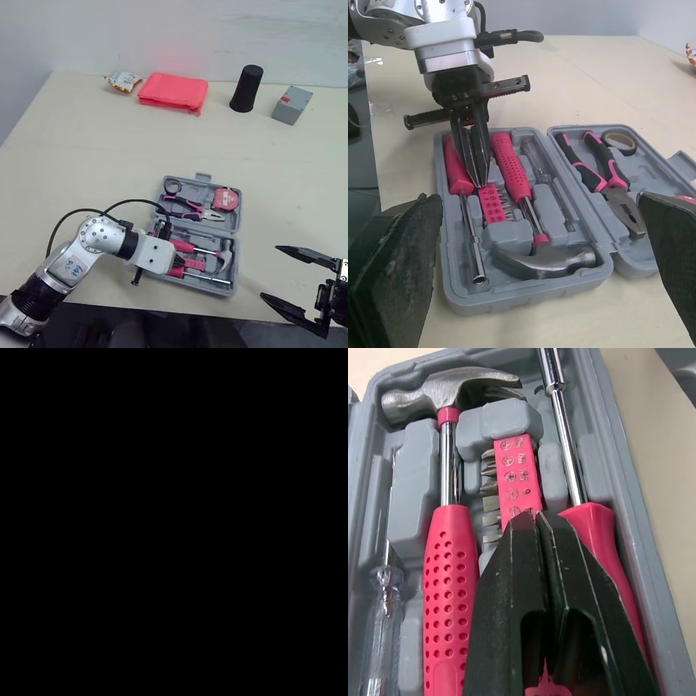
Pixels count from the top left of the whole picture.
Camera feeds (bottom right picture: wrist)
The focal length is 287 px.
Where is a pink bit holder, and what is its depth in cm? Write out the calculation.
Pixel: (518, 479)
Edge pixels: (498, 483), (538, 479)
Apparent size = √((538 - 498)² + (483 - 479)²) = 40 px
Real size ≈ 1.6 cm
Depth = focal length · real size / apparent size = 287 · 1.6 / 40 = 11.5 cm
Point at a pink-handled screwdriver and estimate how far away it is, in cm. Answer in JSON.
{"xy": [599, 543], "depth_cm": 9.3}
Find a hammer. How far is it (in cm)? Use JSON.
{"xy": [447, 391], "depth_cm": 14.5}
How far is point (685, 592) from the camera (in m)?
0.094
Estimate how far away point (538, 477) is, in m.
0.117
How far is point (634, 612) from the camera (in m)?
0.088
